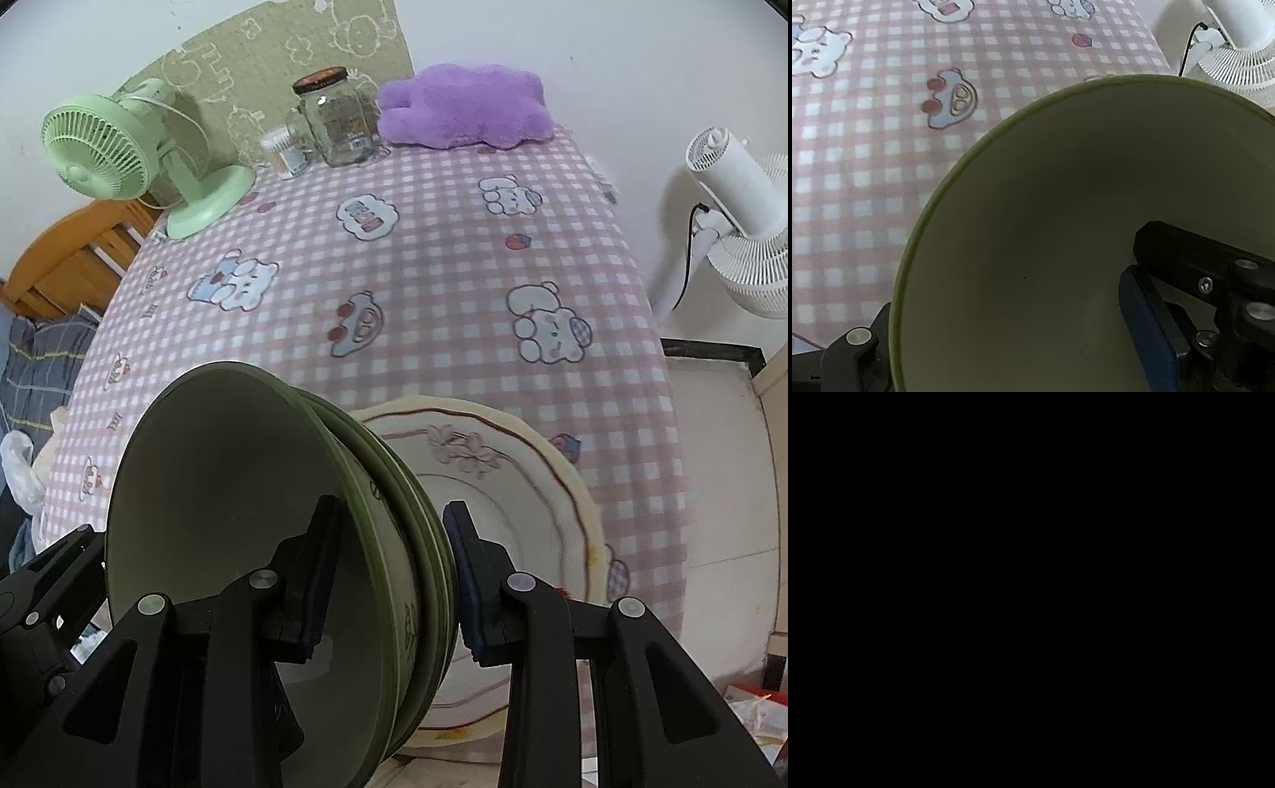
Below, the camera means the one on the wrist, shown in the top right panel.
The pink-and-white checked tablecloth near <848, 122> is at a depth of 250 mm.
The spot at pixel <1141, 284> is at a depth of 109 mm.
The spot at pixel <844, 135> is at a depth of 245 mm.
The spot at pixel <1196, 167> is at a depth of 102 mm.
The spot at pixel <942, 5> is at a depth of 333 mm.
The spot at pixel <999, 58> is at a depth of 315 mm.
